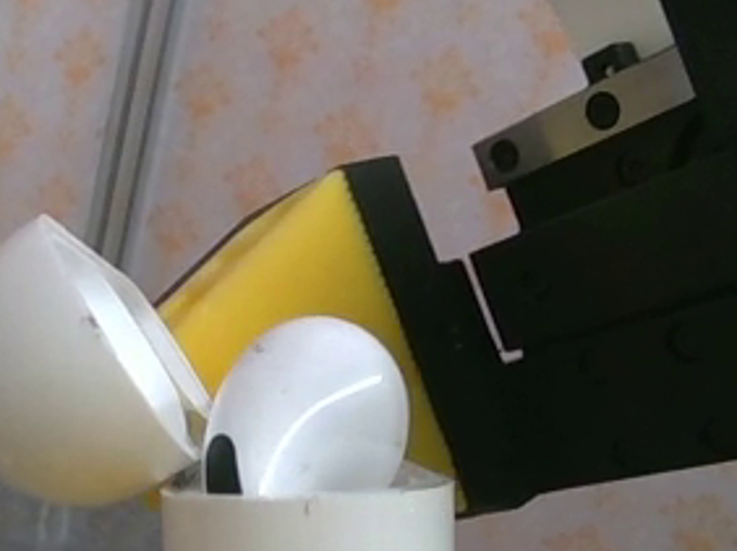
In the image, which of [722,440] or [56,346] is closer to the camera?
[56,346]

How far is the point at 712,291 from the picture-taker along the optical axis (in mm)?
153

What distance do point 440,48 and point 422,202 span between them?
11.7 centimetres

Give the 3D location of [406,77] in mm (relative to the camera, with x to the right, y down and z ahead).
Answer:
(28, -153, 806)

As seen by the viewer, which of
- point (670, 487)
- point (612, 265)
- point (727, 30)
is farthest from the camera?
point (670, 487)

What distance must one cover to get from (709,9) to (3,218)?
765mm

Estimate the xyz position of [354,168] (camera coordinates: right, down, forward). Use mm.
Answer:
(-2, -17, 164)

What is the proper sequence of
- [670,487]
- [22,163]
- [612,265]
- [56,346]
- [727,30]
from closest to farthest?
[56,346], [727,30], [612,265], [670,487], [22,163]

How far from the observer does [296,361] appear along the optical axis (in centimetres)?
7.5

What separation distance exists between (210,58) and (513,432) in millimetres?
753

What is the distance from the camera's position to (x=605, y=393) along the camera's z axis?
0.539ft

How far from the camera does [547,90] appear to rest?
0.760m

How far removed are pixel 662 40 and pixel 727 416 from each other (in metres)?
0.060

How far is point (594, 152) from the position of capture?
0.171 metres

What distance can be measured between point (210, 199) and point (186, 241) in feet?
0.150

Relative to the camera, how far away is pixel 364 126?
82.6 cm

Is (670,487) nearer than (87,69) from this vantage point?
Yes

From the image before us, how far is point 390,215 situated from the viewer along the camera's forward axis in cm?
16.8

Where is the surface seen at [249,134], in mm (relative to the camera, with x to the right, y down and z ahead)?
(-101, -119, 872)

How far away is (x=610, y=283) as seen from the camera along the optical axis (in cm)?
16.2

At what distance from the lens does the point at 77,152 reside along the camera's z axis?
0.877m

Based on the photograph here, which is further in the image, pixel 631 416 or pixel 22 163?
pixel 22 163
